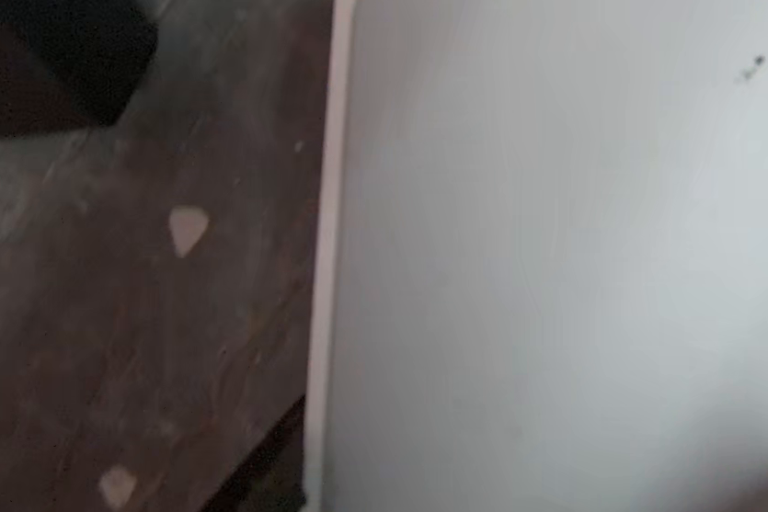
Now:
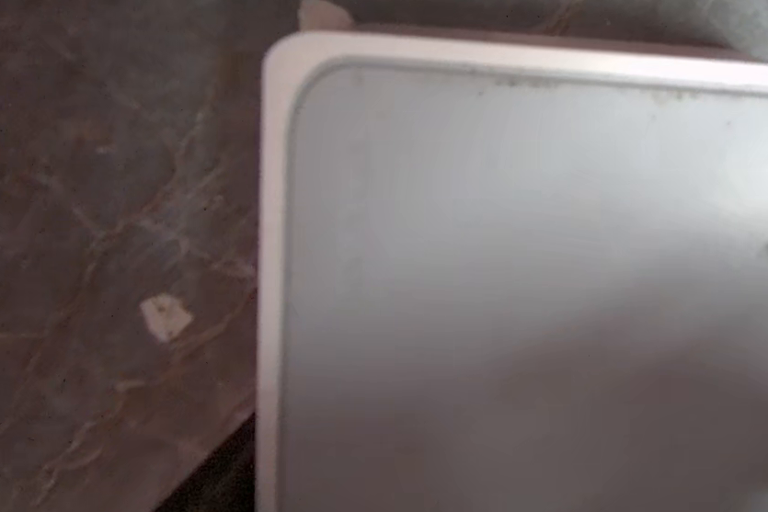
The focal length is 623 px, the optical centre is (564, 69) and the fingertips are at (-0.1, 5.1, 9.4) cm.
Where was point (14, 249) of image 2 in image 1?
[8, 467]
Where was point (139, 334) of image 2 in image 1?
[101, 508]
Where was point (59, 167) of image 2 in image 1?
[32, 391]
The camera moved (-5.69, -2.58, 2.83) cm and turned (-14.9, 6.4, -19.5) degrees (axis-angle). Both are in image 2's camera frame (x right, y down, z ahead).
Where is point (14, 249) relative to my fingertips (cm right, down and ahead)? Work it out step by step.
Same point in image 1: (8, 467)
Lens distortion: small
Without the rotation = (8, 467) rotated by (14.9, -6.4, 19.5) degrees = (-152, 88)
Parallax in x = -152 − 14 = -166 px
Pixels from centre = -152 − 564 = -716 px
Depth = (focal length × move right − pixels from centre × move ahead) ÷ parallax = (623 × (-5.69) − (-716) × 2.83) ÷ (-166) = (-3544.87 − (-2026.28)) ÷ (-166) = -1518.59 ÷ (-166) = 9.1 cm
Right of the camera = (x − centre x) × depth ÷ focal length = (14 − 564) × 9.1 ÷ 623 = -8.0 cm
Down from the camera = (y − centre y) × depth ÷ focal length = (249 − 69) × 9.1 ÷ 623 = 2.6 cm
From the fingertips = (right, down, depth) − fingertips = (-8.0, 2.6, 9.1) − (-0.1, 5.1, 9.4) = (-7.9, -2.5, -0.3) cm
Would closing now pinch that exact spot? no
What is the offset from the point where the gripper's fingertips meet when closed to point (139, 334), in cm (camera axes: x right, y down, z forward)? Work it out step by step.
Same point in image 1: (101, 508)
Lens distortion: small
Without the rotation = (101, 508) rotated by (14.9, -6.4, 19.5) degrees = (-53, 153)
Parallax in x = -53 − 139 = -192 px
Pixels from centre = -53 − 564 = -617 px
Depth = (focal length × move right − pixels from centre × move ahead) ÷ parallax = (623 × (-5.69) − (-617) × 2.83) ÷ (-192) = (-3544.87 − (-1746.11)) ÷ (-192) = -1798.76 ÷ (-192) = 9.4 cm
Right of the camera ≈ -6.5 cm
Down from the camera ≈ 3.7 cm
From the fingertips = (right, down, depth) − fingertips = (-6.5, 3.7, 9.4) − (-0.1, 5.1, 9.4) = (-6.4, -1.4, 0.0) cm
Would closing now pinch that exact spot? no
